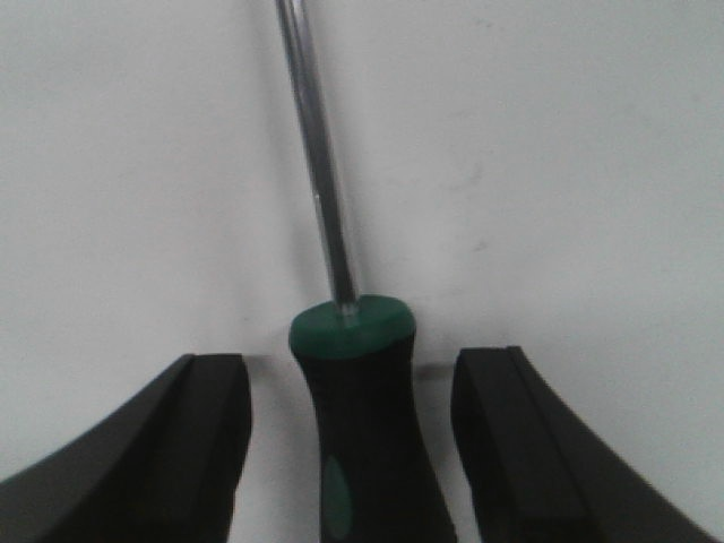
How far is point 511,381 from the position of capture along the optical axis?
9.7 centimetres

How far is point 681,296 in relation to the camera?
5.30 inches

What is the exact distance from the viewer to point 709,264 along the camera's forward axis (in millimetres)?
133

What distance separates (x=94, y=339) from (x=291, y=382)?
0.161 feet

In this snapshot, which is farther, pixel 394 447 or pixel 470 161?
pixel 470 161

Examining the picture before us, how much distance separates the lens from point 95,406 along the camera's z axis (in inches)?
5.51

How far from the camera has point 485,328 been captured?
0.454ft

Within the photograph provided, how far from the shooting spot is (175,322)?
0.448ft

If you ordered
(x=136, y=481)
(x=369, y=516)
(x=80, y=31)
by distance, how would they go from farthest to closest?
(x=80, y=31), (x=369, y=516), (x=136, y=481)

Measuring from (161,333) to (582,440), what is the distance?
97 millimetres

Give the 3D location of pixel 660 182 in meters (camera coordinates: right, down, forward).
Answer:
(0.072, -0.015, 0.130)

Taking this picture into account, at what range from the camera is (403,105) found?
0.129 m

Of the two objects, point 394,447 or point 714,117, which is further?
point 714,117

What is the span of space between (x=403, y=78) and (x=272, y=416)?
8.8cm

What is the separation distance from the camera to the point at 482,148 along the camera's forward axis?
0.428 ft

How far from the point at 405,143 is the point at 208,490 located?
84 mm

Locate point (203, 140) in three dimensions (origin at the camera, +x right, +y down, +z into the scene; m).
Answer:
(-0.034, -0.024, 0.129)

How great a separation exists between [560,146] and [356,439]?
0.263 feet

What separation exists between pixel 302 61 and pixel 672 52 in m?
0.081

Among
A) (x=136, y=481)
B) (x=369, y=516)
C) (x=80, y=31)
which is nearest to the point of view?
(x=136, y=481)

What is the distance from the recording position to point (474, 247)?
5.30 inches

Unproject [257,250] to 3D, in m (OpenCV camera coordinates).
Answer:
(-0.022, 0.001, 0.134)

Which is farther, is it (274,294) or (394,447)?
(274,294)
